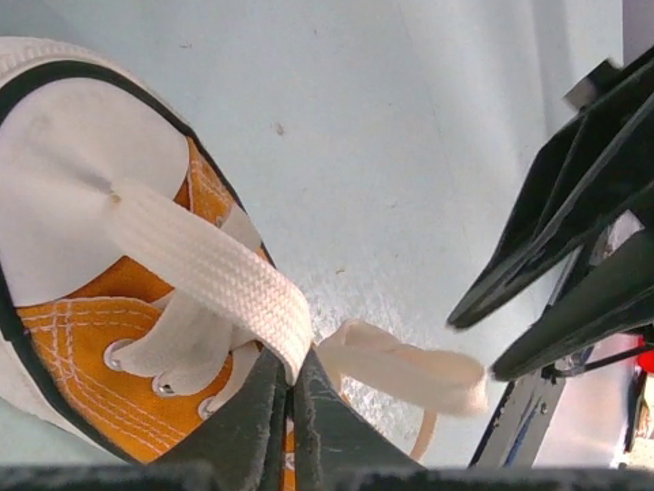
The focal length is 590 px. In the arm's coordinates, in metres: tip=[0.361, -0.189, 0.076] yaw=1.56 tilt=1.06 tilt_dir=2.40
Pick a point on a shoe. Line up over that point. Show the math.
Shoe: at (105, 293)
Where the gripper would land: (130, 316)
Offset right in the image ≈ -0.037 m
Offset up in the image ≈ 0.019 m
Image right, in the arm's axes = (cos(yaw), sin(yaw)) = (cos(1.56), sin(1.56)) = (0.011, 1.000)
Image up, in the arm's axes = (-sin(yaw), cos(yaw)) = (-1.000, 0.011)
Move = offset right × image right + offset up × image up = -0.037 × (0.011, 1.000) + 0.019 × (-1.000, 0.011) = (-0.019, -0.037) m
Goal = tip + move = (0.361, -0.189) + (-0.019, -0.037) = (0.342, -0.226) m
Length of the move = √((-0.019)² + (-0.037)²) = 0.042 m
Lined up already (within 0.02 m)? 0.042 ≥ 0.02, so no
